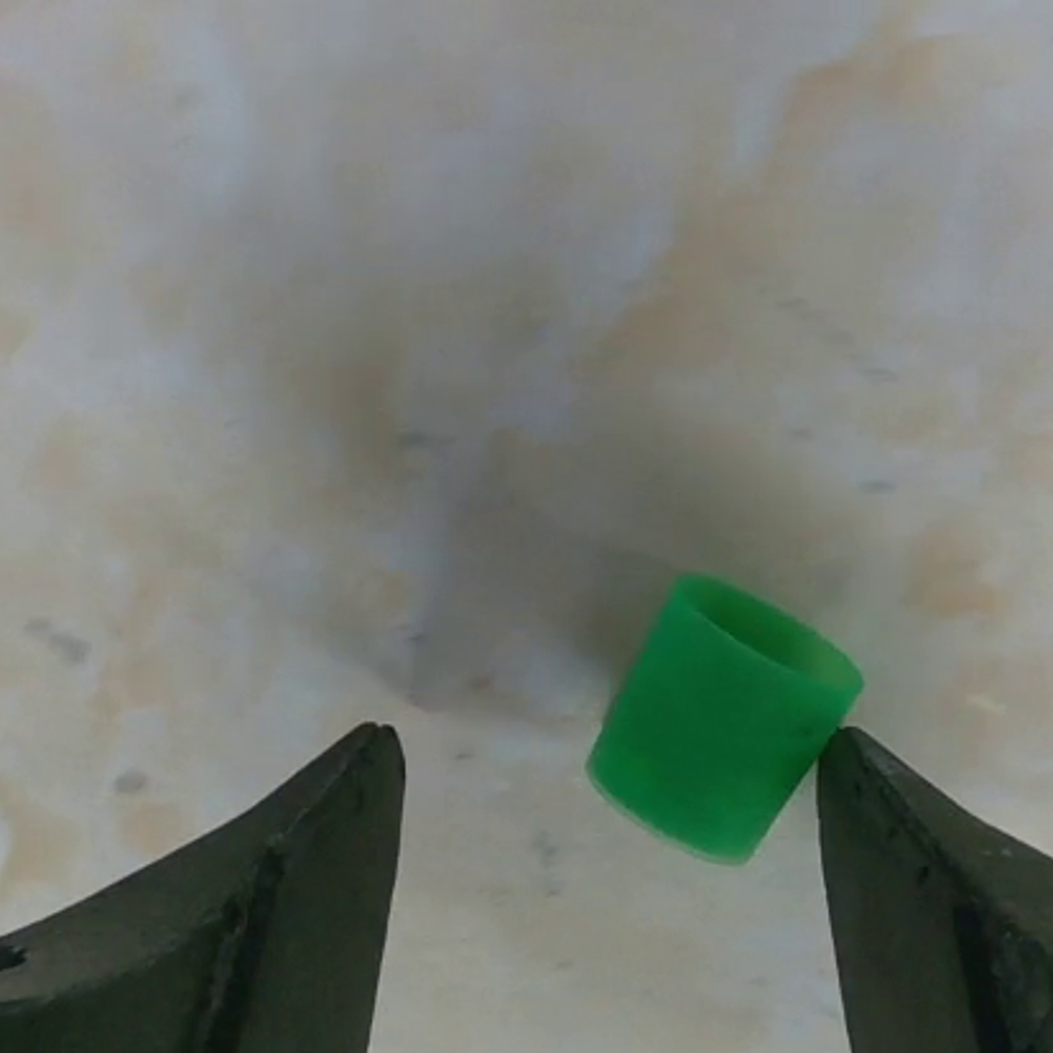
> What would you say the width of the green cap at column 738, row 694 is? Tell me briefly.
The green cap at column 738, row 694: about 1.0 inches.
